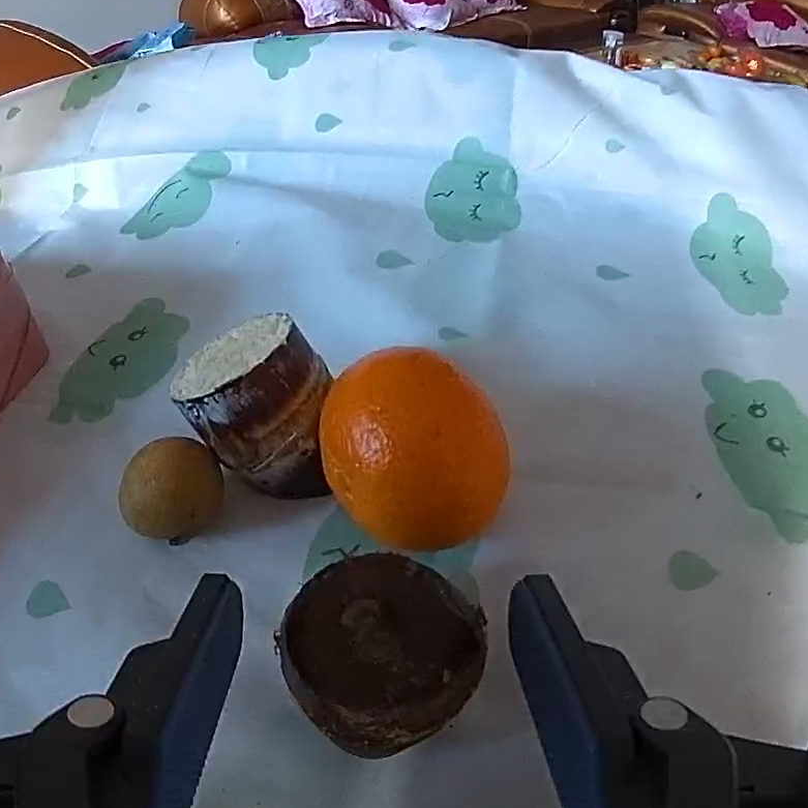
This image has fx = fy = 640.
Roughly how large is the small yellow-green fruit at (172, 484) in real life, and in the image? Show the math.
Real size ~ 2.7 cm
Edges: (165, 540), (179, 436)
Size in the image = sqrt((179 - 165)**2 + (540 - 436)**2) = 105 px
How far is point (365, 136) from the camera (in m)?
0.290
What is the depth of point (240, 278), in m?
0.244
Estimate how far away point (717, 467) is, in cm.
16.0
